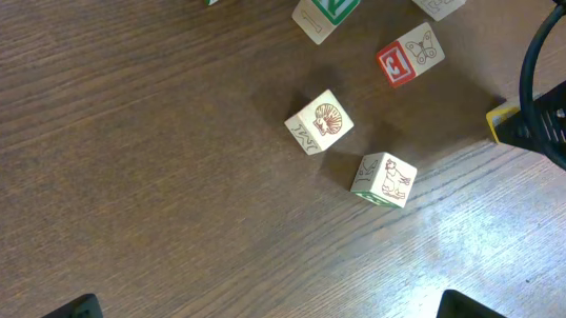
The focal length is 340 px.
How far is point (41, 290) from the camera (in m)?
0.21
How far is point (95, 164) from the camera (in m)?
0.22
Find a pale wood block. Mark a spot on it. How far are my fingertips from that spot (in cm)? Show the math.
Where the fingertips would meet: at (269, 311), depth: about 9.5 cm
Pale wood block: at (384, 175), depth: about 23.5 cm
Forward = object depth - fingertip depth = 23.5 - 9.5 = 14.0 cm
Right of the fingertips: about 7.8 cm
Down from the fingertips: about -4.4 cm
Distance = sqrt(forward^2 + right^2 + down^2) = sqrt(14.0^2 + 7.8^2 + (-4.4)^2) = 16.6 cm
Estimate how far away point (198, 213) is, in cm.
23.4
